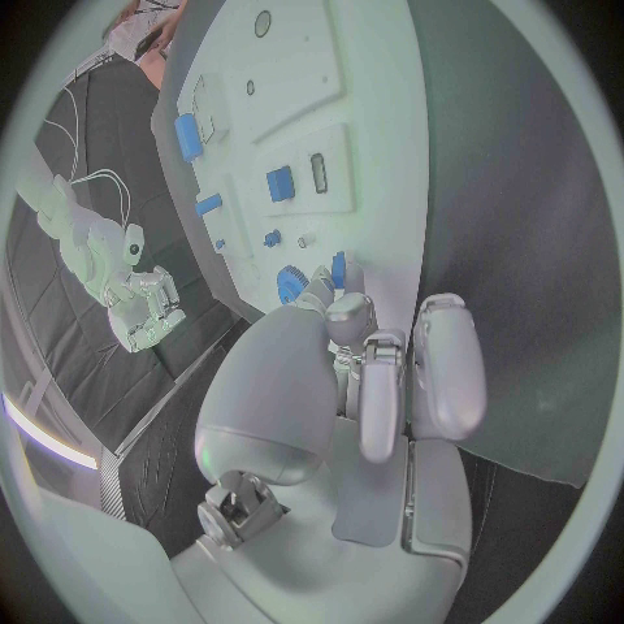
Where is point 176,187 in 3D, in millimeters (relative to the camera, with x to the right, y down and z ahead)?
(-430, -313, 391)

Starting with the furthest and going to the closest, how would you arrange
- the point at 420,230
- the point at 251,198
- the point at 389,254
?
the point at 251,198 > the point at 389,254 > the point at 420,230

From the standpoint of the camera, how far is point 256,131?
128 mm

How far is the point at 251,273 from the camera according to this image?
30.3cm

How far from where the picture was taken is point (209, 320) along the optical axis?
129.7 cm

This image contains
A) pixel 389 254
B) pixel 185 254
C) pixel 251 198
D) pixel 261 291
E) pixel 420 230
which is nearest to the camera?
pixel 420 230

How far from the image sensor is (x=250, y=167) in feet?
0.54

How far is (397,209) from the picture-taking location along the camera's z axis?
0.10 m

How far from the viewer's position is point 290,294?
211 millimetres

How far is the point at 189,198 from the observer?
35.6 cm

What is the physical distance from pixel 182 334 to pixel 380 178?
140.0 centimetres

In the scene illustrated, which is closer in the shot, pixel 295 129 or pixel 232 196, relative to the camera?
pixel 295 129

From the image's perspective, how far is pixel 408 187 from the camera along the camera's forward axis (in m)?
0.09

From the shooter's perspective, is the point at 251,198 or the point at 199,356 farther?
the point at 199,356

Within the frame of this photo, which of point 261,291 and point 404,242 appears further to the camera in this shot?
point 261,291

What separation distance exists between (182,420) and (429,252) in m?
1.18

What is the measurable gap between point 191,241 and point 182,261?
0.61m

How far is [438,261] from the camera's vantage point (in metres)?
0.10

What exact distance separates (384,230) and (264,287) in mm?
228

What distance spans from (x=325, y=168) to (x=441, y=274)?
0.347ft

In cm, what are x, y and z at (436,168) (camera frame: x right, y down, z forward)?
(7.3, -7.0, 7.7)

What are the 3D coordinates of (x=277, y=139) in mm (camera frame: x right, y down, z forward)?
(-34, -126, 128)

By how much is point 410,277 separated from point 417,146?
7.4 centimetres
